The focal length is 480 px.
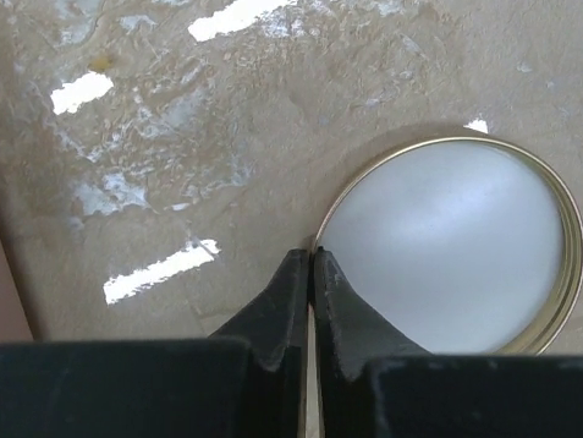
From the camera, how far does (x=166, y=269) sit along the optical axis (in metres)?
0.156

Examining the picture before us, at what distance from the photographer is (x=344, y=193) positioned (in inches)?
5.79

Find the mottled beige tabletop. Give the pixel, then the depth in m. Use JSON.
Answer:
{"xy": [160, 25], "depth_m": 0.133}

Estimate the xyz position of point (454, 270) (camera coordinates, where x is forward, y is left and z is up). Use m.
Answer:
(0.154, -0.053, -0.017)

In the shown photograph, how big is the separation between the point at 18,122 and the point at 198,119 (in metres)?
0.052

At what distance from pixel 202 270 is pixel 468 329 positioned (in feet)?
0.299

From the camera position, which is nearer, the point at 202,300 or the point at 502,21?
the point at 502,21

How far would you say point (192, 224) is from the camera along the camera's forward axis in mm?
151

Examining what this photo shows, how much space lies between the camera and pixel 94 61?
137 mm

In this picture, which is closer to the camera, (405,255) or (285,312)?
(285,312)

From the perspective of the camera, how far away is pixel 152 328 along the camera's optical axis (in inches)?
6.41

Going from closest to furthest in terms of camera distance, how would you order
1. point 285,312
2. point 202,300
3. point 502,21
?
1. point 285,312
2. point 502,21
3. point 202,300

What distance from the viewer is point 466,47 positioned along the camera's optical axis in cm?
13.4

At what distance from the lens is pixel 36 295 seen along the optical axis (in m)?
0.159

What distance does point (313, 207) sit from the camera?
149 millimetres

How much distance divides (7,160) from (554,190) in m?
0.167

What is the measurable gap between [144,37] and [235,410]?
12.4 centimetres

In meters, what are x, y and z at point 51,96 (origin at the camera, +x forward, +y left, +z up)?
(0.140, 0.069, 0.035)
